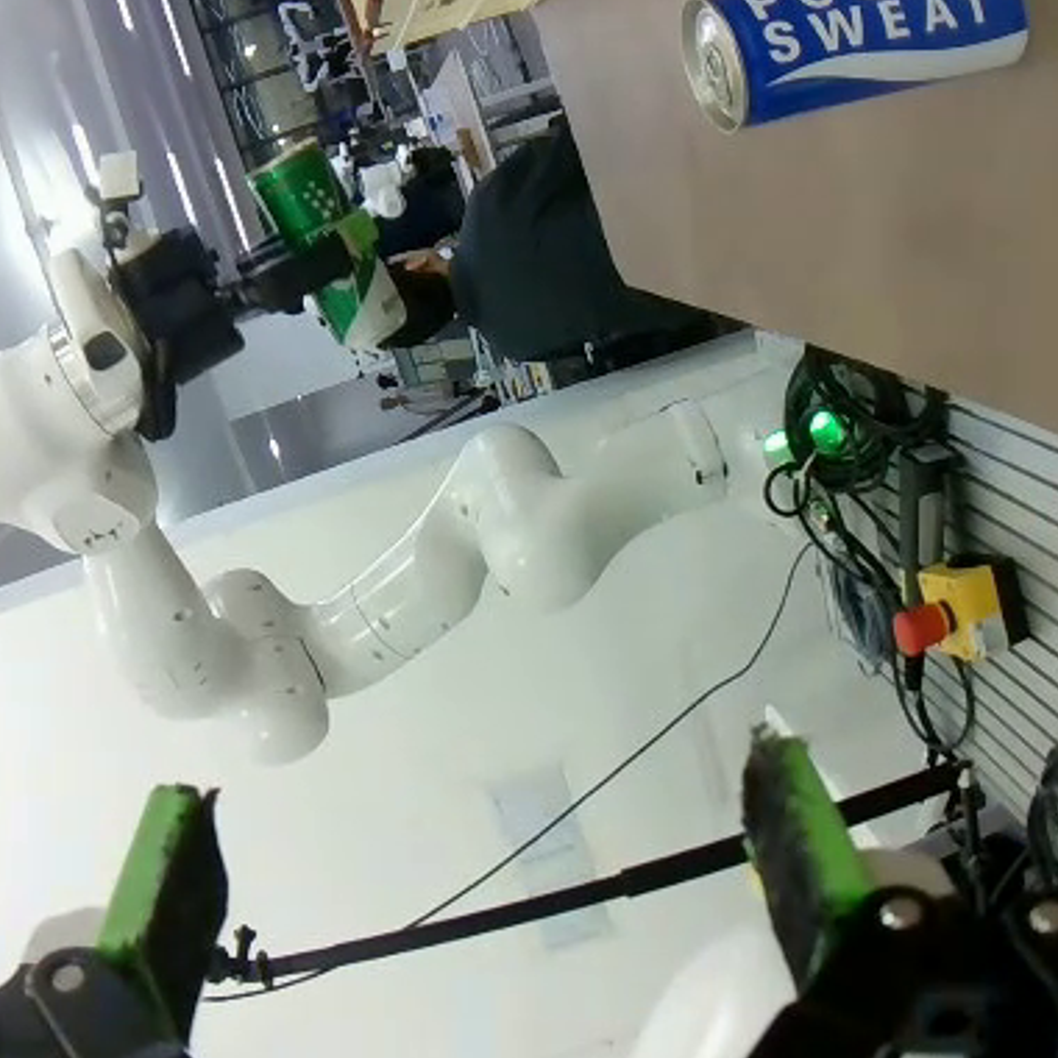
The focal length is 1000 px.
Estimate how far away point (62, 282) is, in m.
0.551
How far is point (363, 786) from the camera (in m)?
2.188
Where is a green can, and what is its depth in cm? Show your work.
Position in the image: (302, 193)
Edges: (266, 214), (336, 179)
Apparent span = √((336 − 266)² + (214 − 179)²) = 78 px
True span ≈ 5.0 cm
Depth = focal length × true span ÷ apparent span = 1000 × 5.0 ÷ 78 = 64.1 cm
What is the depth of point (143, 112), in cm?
531.1
